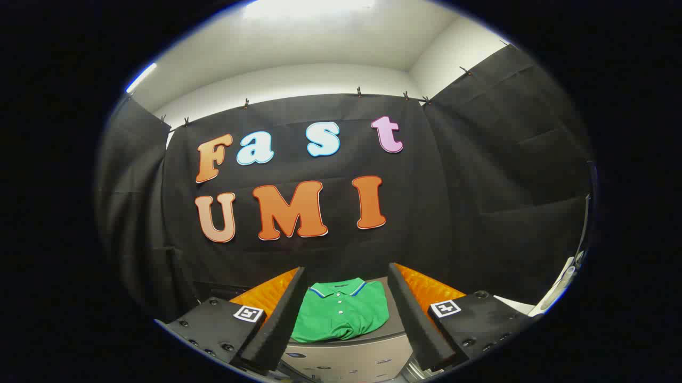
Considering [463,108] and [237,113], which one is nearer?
[463,108]

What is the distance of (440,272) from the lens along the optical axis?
36.45 inches

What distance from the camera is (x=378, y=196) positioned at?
37.01 inches

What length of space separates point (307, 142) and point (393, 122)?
1.942 ft

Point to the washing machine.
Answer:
(346, 361)

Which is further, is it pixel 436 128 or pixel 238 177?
pixel 436 128

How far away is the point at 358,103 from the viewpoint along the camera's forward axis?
104.8 cm

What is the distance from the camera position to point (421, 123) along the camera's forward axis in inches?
41.99

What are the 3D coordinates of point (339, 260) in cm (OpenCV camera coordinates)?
(-3.5, 38.0, 87.4)

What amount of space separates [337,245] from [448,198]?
30.03 inches

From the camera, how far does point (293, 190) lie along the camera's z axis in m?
0.874

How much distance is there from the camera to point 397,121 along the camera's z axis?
1.048 metres

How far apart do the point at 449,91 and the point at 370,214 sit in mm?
1162

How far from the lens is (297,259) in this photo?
2.776 ft

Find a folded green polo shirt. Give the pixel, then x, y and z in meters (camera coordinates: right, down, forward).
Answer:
[341,314], at (-0.011, 0.295, 0.307)

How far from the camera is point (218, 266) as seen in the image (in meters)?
0.793

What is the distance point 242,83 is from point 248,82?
0.082 metres

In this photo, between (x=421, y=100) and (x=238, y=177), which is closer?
(x=238, y=177)

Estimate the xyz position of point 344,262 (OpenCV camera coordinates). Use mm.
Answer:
(-9, 392, 877)
